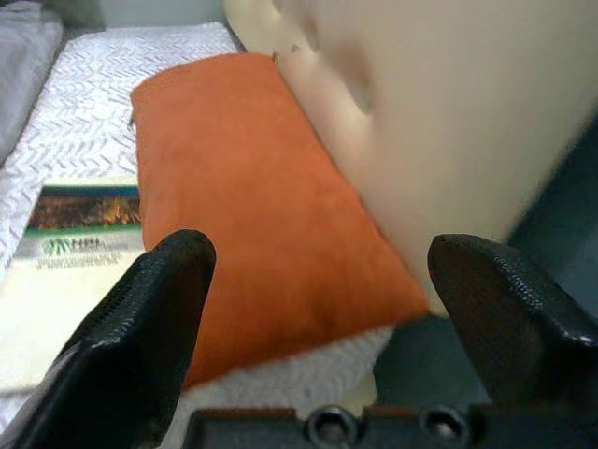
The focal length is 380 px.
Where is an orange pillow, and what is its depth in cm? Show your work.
Position in the image: (251, 195)
Endpoints: (143, 238), (343, 178)
Span in the image = √((343 - 143)² + (238 - 178)²) = 209 px
Actual span ≈ 20.5 cm
Distance from the camera = focal length · actual span / span in the image = 380 · 20.5 / 209 = 37.3 cm
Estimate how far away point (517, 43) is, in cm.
21.6
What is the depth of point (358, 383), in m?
0.486
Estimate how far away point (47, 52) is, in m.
0.781
